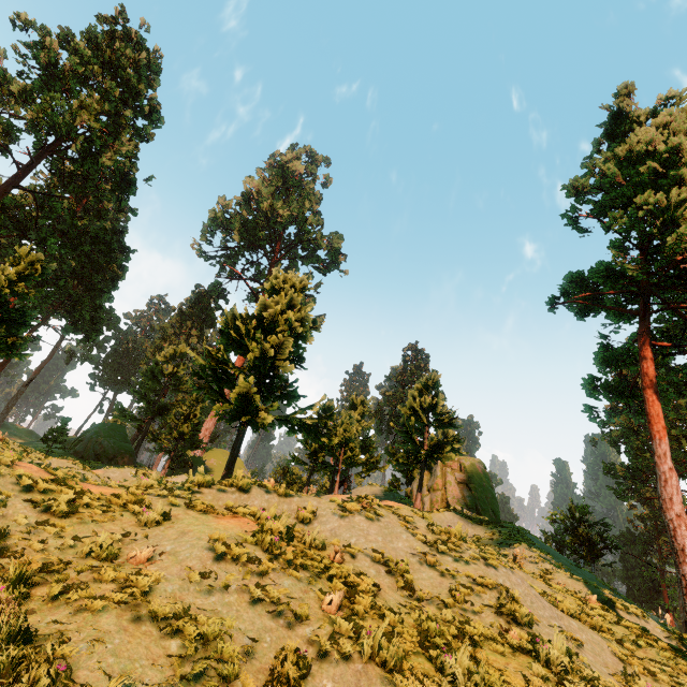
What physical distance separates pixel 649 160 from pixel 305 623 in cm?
2017

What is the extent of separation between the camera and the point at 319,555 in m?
7.43

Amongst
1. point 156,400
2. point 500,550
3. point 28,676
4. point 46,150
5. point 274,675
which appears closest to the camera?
point 28,676

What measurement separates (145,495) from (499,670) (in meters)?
7.71

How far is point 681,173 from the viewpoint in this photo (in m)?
13.3

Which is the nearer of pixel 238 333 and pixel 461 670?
pixel 461 670

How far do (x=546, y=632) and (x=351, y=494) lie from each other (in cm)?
1137

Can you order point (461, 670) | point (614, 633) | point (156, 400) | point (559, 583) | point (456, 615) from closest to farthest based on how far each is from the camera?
point (461, 670), point (456, 615), point (614, 633), point (559, 583), point (156, 400)

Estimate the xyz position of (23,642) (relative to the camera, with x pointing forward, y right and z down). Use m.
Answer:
(3.52, -3.28, 3.06)

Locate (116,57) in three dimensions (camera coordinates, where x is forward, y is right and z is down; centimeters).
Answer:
(2536, -1676, -2112)

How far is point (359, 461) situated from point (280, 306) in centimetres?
778

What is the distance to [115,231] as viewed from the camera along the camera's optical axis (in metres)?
37.0

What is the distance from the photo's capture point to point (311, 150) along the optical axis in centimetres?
6225

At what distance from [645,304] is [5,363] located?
4501cm

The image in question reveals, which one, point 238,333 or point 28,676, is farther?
point 238,333

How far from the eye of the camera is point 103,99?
25109 millimetres

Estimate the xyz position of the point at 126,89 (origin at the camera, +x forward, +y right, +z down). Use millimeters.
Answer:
(25938, -16414, -19169)

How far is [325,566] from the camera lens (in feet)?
22.8

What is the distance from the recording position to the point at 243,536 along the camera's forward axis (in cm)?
647

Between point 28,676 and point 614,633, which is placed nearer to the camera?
point 28,676

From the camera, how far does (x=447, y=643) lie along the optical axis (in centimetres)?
607

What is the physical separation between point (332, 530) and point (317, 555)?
1.69 metres

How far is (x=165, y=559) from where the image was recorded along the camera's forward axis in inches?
211
